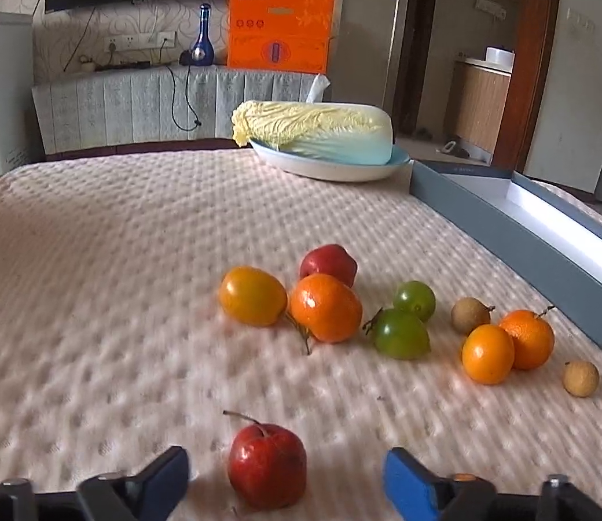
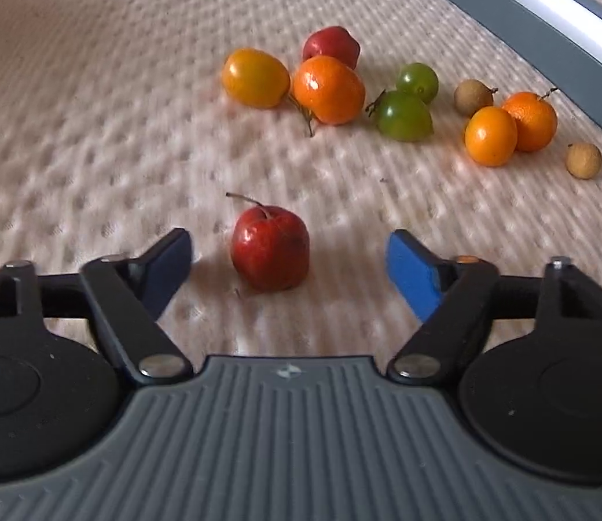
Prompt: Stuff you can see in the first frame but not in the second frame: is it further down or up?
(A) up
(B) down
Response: A

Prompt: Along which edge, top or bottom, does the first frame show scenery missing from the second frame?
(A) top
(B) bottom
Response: A

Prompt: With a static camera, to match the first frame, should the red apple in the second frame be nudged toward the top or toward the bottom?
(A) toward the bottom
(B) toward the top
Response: A

